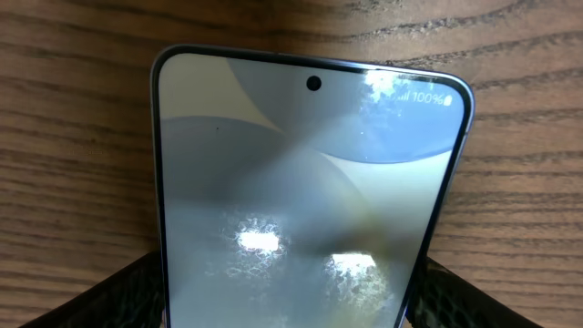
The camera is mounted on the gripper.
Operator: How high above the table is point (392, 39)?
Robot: approx. 0.0 in
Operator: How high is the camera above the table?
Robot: approx. 3.1 in
